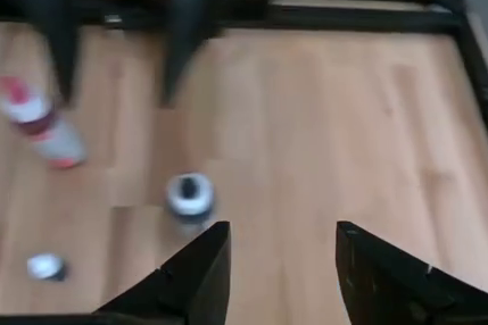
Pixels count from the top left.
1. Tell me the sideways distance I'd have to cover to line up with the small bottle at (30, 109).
Estimate: 0.175 m to the left.
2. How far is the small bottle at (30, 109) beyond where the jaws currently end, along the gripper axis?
The small bottle at (30, 109) is 0.171 m ahead.
